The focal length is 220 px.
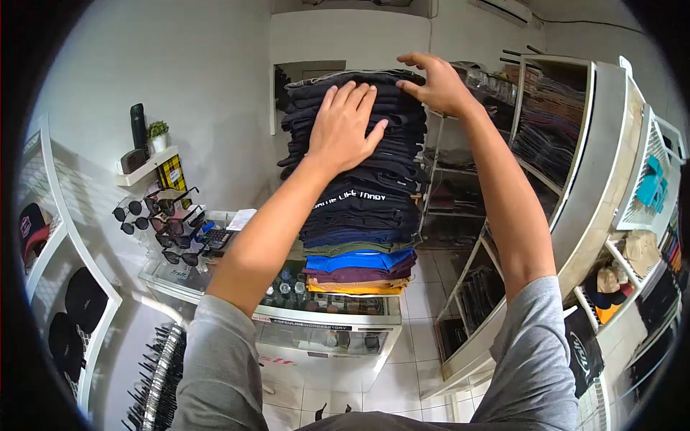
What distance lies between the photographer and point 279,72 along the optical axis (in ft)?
5.736

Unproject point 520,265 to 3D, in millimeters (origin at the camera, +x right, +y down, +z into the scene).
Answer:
(199, 63, 211)

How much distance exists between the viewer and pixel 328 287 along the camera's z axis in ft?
1.877

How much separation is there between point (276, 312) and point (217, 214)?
0.629 m

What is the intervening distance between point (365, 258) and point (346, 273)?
0.061 meters

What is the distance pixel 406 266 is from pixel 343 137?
1.162 ft

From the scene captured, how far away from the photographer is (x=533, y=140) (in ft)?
2.117

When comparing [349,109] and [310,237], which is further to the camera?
[310,237]

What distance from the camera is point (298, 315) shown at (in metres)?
0.531

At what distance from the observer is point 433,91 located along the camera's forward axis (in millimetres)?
291

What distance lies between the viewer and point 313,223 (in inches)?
17.79

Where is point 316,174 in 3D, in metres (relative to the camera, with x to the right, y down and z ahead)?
(-0.058, -0.054, 0.301)

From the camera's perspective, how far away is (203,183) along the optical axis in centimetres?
102.0

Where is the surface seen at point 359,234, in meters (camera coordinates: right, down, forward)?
(0.004, 0.045, 0.485)

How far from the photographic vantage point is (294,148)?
398 millimetres

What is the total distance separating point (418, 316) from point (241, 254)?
1.753 m

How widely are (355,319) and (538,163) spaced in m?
0.833

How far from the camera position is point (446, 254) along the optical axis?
91.40 inches

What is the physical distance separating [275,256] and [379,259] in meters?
0.311
